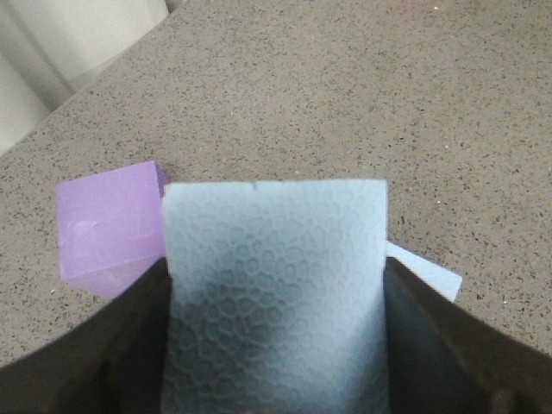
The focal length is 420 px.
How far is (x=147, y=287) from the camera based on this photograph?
9.6 centimetres

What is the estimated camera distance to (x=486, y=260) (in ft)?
0.910

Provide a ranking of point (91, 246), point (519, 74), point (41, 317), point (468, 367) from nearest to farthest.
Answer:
point (468, 367)
point (91, 246)
point (41, 317)
point (519, 74)

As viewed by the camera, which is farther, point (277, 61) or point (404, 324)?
point (277, 61)

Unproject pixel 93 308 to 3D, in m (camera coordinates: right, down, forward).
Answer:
(-0.120, 0.079, 0.278)

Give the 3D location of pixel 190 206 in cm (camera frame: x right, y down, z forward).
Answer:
(-2.1, 0.5, 10.1)

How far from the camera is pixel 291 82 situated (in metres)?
0.348

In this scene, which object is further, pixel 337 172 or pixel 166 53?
pixel 166 53

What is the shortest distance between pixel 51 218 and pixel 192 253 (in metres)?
0.252

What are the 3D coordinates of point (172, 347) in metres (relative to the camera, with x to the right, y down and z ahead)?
(-0.024, 0.037, 0.098)

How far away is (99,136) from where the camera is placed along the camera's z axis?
335 mm

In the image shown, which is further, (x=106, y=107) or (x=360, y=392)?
(x=106, y=107)

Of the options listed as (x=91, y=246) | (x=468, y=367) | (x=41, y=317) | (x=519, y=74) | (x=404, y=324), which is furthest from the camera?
(x=519, y=74)

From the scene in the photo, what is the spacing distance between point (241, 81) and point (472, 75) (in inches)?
7.30

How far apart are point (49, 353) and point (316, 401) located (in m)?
0.056

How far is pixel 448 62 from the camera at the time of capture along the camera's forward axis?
34.7cm

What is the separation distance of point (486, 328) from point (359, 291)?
2.8cm

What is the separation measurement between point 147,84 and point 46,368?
0.318 metres

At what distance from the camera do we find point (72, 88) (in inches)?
14.99

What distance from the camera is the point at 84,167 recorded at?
1.064 ft

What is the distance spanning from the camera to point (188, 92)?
0.349 m

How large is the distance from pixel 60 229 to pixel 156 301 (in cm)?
17.5

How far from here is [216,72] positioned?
0.357 meters
